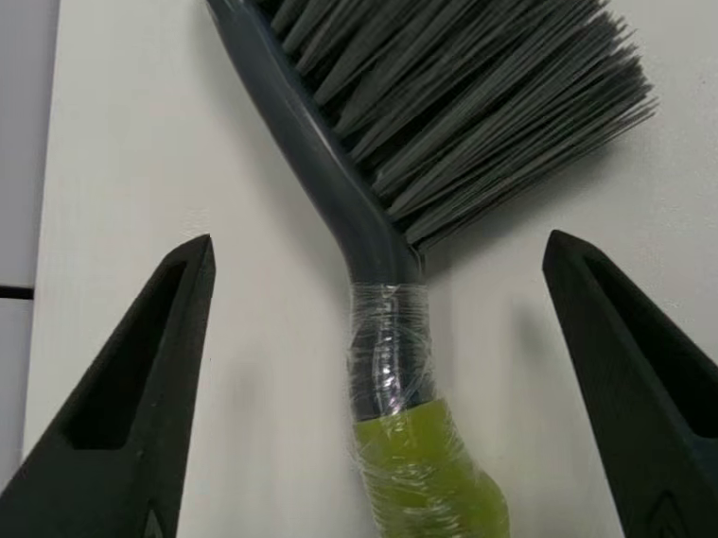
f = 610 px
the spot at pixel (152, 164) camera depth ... 23.0 centimetres.
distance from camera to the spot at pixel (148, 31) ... 23.9 centimetres.
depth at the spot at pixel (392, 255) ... 13.6 centimetres.
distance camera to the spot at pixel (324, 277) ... 19.2 centimetres.
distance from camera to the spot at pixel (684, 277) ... 14.8 centimetres.
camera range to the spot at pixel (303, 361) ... 19.2 centimetres.
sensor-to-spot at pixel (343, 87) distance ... 14.4 centimetres.
